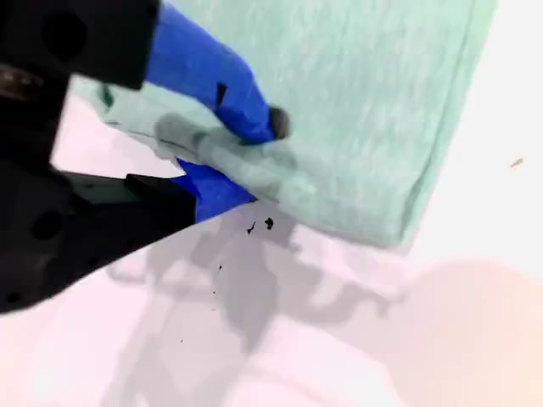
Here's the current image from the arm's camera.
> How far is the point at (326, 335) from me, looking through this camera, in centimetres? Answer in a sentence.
Looking through the camera, the point at (326, 335) is about 12.6 centimetres away.
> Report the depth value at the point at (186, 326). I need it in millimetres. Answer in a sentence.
Looking through the camera, the point at (186, 326) is about 149 millimetres away.
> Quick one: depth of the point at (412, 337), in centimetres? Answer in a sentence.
In camera coordinates, the point at (412, 337) has a depth of 11.6 centimetres.
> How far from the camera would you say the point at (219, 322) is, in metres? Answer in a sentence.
Relative to the camera, the point at (219, 322) sits at a depth of 0.143 metres.
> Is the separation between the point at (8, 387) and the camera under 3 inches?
no
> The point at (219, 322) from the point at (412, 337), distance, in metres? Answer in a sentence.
A straight line from the point at (219, 322) to the point at (412, 337) would be 0.072 metres long.
